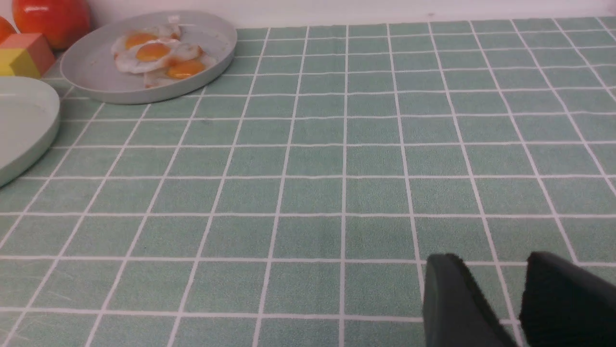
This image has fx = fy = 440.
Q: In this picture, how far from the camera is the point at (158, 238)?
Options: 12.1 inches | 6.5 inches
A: 12.1 inches
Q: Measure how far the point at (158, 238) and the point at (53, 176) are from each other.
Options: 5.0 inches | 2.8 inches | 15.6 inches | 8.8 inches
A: 5.0 inches
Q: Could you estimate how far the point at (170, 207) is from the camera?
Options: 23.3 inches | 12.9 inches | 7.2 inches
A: 12.9 inches
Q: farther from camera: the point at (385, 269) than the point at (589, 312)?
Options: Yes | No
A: Yes
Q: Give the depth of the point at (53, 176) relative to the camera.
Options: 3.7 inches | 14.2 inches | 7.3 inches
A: 14.2 inches
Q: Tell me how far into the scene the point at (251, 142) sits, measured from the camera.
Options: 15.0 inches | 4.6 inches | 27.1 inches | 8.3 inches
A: 15.0 inches
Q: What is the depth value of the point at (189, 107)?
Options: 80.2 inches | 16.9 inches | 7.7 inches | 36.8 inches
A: 16.9 inches
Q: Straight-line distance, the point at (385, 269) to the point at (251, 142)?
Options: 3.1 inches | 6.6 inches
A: 6.6 inches
